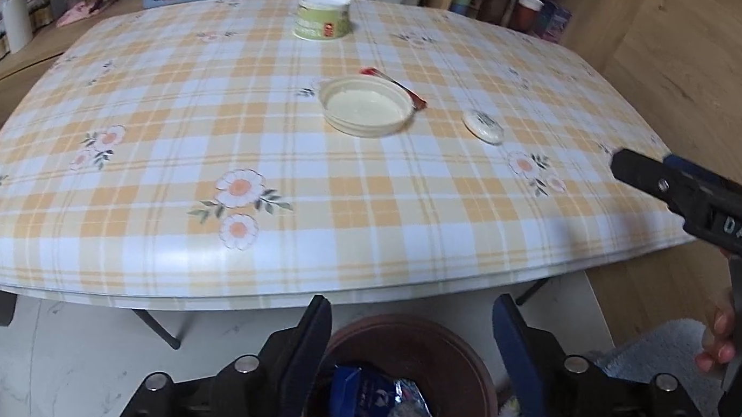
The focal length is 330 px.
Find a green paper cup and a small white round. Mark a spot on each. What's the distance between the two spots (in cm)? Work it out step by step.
Green paper cup: pixel (323, 13), depth: about 37.5 cm
Small white round: pixel (482, 124), depth: about 33.2 cm
Offset across the image: about 25.9 cm
Depth offset = 37.5 - 33.2 = 4.3 cm
Distance = sqrt(offset across the image^2 + depth offset^2) = sqrt(25.9^2 + 4.3^2) = 26.3 cm
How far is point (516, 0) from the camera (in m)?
0.694
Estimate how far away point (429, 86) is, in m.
0.383
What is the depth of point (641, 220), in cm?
33.9
